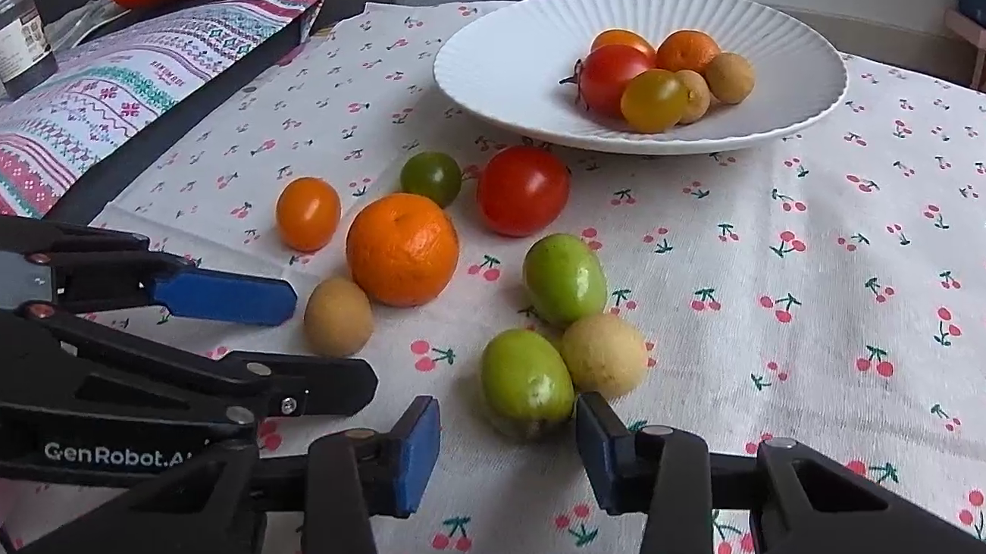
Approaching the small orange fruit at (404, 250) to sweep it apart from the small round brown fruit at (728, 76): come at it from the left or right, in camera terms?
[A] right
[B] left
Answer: [A] right
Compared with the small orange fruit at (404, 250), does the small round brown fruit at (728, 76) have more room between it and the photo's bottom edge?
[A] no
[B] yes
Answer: [B] yes
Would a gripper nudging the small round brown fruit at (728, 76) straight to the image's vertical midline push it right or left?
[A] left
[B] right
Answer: [A] left
